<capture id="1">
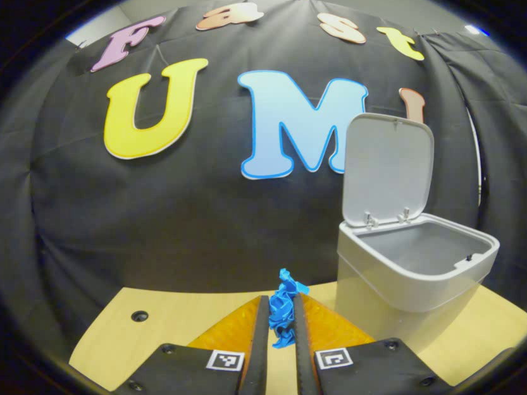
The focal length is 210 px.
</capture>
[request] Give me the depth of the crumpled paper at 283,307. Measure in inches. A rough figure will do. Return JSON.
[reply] {"result_in": 5}
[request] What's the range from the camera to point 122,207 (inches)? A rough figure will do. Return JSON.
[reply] {"result_in": 18}
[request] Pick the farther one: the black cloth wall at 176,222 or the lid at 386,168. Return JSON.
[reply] {"result": "black cloth wall"}
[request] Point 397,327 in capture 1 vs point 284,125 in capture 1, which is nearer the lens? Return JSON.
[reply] {"result": "point 397,327 in capture 1"}
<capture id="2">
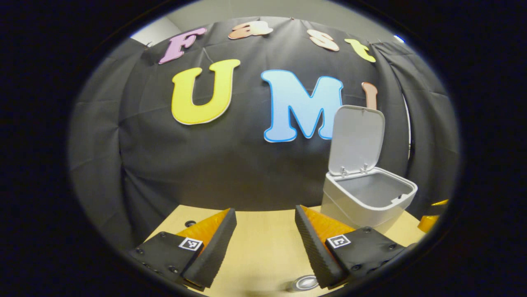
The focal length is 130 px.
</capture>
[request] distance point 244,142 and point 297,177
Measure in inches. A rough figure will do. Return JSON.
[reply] {"result_in": 11}
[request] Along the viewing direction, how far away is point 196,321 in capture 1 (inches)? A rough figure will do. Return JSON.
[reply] {"result_in": 16}
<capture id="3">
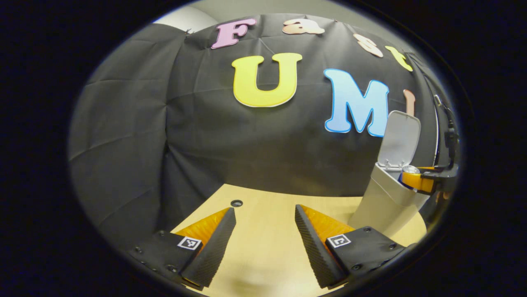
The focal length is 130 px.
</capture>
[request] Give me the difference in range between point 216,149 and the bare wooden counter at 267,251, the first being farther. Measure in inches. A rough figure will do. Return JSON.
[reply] {"result_in": 13}
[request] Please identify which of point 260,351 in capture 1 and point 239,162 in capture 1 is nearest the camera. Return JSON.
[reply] {"result": "point 260,351 in capture 1"}
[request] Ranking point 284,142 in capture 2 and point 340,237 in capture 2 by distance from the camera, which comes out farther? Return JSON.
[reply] {"result": "point 284,142 in capture 2"}
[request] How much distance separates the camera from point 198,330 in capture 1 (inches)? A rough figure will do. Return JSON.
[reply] {"result_in": 14}
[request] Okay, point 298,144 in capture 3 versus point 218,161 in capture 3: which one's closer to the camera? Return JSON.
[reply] {"result": "point 298,144 in capture 3"}
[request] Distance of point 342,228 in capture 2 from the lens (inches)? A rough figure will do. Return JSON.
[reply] {"result_in": 3}
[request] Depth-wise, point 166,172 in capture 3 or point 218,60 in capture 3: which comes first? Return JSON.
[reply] {"result": "point 218,60 in capture 3"}
